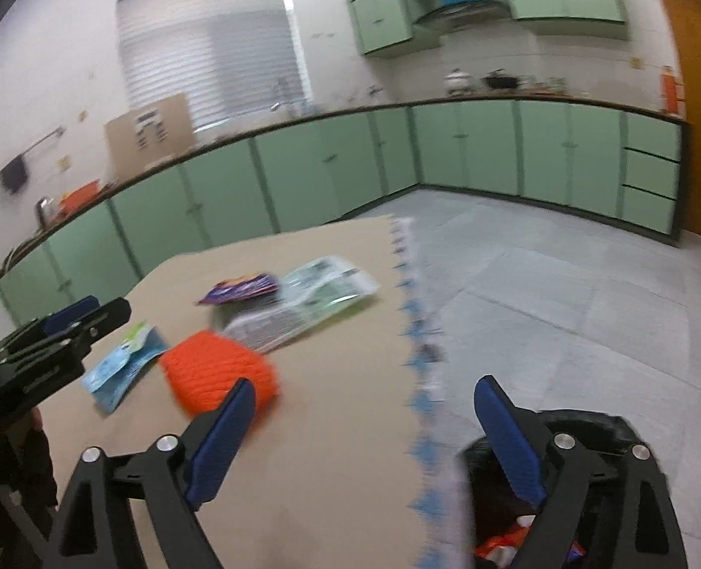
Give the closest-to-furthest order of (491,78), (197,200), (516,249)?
(516,249) → (197,200) → (491,78)

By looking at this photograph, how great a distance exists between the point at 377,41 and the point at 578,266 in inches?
100.01

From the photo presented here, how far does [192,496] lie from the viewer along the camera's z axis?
0.179 ft

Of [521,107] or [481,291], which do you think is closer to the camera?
[481,291]

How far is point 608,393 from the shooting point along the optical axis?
58.5cm

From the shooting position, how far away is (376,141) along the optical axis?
84.05 inches

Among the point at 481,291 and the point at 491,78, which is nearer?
the point at 481,291

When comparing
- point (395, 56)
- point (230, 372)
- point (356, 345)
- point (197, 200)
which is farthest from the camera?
point (395, 56)

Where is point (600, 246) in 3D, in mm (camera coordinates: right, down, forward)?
(1332, -223, 1208)

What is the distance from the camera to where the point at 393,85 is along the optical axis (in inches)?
105.76

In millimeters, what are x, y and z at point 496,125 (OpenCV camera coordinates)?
(995, -1120, 1727)

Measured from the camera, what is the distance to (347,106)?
2.458 meters

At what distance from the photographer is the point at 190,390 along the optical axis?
0.199 metres

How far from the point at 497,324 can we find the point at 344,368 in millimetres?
876

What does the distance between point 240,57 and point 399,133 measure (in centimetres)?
145.8

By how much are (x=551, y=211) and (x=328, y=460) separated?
2.123m

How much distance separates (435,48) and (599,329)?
9.122 ft

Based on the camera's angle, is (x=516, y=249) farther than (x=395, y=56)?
No

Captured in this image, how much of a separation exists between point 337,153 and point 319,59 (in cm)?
113.6

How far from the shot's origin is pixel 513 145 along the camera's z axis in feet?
5.597

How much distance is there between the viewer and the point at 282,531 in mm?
131

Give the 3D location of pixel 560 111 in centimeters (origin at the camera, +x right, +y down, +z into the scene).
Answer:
(126.7, -109.0, 130.4)

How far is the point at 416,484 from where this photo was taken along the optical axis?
5.66 inches
